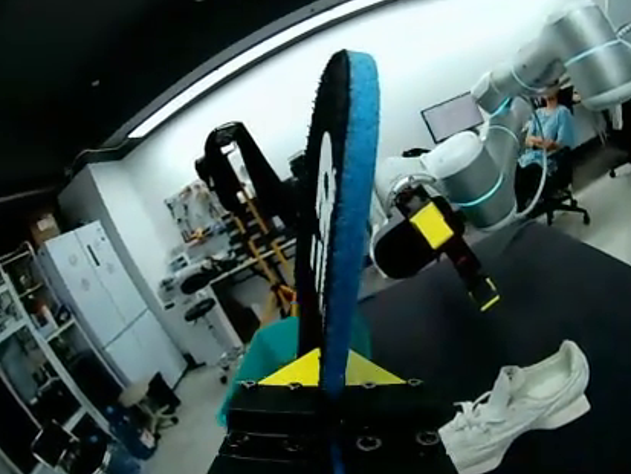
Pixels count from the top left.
Question: Tell me whether point (523, 185) is closer to the camera than point (205, 389).
Answer: yes

Question: Please tell me the depth of point (216, 101) as seen from the camera. Measure in m.
Answer: about 3.17 m

Question: Point (222, 386) is how far from the camera (m)?
Answer: about 2.59 m

Question: What is the Euclidean distance between point (205, 389) and point (523, 185) (m)?
Answer: about 3.22 m

Question: What's the 3D distance point (216, 101) to point (292, 115) (m)?
Answer: about 0.88 m

Question: Tell me: point (239, 335) or point (497, 407), which is nearer the camera?
Answer: point (497, 407)

